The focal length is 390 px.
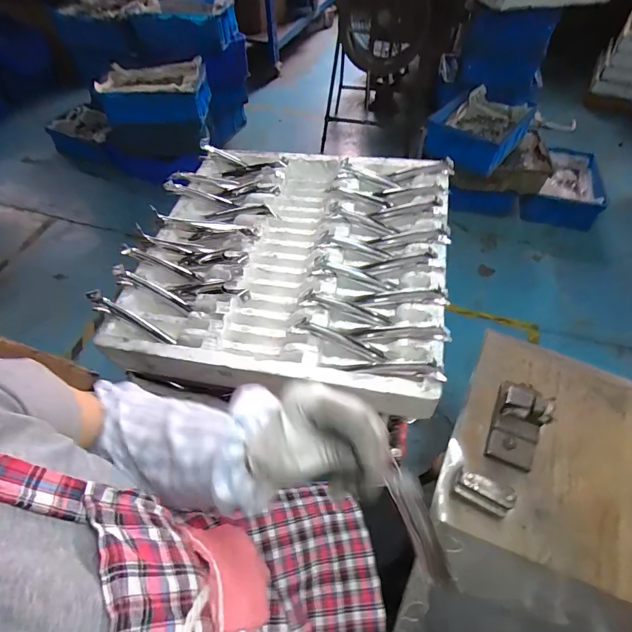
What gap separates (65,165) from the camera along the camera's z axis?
2.169 meters

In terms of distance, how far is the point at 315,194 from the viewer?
0.832 m

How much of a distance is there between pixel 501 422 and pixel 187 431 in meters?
0.455

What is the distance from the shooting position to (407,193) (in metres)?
0.762

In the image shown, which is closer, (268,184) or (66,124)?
(268,184)

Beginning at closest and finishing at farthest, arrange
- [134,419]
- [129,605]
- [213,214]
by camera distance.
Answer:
[129,605], [134,419], [213,214]

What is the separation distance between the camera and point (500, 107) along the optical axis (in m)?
1.829

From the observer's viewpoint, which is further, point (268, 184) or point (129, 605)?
point (268, 184)

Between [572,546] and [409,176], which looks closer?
[572,546]

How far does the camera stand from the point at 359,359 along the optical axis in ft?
1.917

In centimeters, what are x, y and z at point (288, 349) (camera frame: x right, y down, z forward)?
(-4.3, 5.2, 59.2)

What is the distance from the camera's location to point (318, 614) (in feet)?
1.762

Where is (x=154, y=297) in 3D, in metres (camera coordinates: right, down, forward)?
(-0.283, -0.032, 0.673)

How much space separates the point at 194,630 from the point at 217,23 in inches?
88.05

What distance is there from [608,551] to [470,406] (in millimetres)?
241

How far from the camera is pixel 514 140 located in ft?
5.553

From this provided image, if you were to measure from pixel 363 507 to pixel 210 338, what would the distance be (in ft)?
1.216

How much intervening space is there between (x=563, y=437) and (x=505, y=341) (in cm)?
18.9

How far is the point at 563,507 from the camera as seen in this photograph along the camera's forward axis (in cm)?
53.1

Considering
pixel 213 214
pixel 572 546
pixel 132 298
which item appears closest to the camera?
pixel 572 546

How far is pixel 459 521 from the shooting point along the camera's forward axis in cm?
52.9

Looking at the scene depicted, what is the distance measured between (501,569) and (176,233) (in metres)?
0.762

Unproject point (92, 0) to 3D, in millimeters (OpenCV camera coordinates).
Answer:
(-1195, -1685, 2059)
